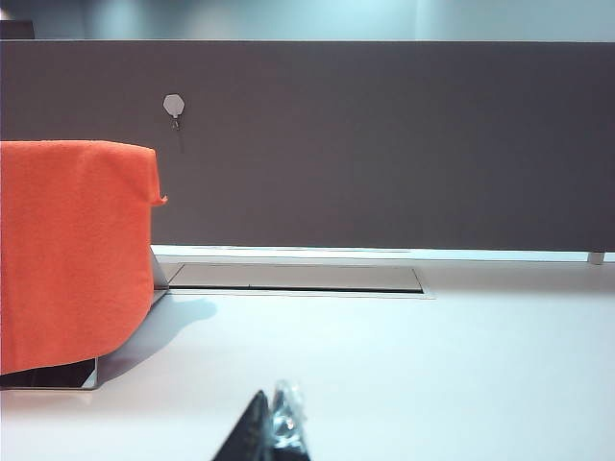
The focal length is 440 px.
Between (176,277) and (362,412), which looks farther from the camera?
(176,277)

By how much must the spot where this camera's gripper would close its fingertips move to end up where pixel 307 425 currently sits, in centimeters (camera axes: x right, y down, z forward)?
(0.5, 12.8, 27.3)

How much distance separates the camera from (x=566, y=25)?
1.214 metres

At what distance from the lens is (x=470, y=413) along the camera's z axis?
0.385 metres

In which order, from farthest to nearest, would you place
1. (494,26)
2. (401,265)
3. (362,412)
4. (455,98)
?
(494,26) → (401,265) → (455,98) → (362,412)

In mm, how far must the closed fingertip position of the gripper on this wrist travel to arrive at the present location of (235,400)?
331

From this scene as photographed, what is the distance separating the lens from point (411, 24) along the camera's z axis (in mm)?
1287

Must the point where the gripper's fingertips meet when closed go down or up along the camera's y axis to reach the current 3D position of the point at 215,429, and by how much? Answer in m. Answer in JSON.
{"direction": "down", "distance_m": 0.130}

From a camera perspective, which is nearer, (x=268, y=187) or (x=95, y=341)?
(x=95, y=341)

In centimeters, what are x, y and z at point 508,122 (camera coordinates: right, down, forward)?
(29.5, -16.1, 66.2)

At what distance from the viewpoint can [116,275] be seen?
1.405 ft

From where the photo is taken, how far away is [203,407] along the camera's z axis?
391 millimetres

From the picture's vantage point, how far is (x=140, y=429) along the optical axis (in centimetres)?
36.4

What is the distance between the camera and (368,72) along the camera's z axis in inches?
25.41

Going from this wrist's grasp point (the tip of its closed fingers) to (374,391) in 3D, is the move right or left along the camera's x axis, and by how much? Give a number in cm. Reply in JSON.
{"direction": "right", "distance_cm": 6.7}

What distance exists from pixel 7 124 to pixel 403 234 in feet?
2.138

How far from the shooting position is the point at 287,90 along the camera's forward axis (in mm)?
656

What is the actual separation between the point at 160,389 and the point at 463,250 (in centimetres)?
51.7

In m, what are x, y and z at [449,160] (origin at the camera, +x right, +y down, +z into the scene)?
(0.212, -0.106, 0.682)

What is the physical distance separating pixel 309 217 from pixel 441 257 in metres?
0.237

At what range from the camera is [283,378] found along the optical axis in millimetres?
430

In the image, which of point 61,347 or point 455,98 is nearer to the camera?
point 61,347

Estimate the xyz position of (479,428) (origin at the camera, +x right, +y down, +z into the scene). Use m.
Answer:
(0.139, 0.167, 0.367)

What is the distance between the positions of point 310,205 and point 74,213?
14.70 inches

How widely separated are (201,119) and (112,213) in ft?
0.959

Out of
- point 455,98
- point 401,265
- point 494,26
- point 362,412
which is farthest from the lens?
point 494,26

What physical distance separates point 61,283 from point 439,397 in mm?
365
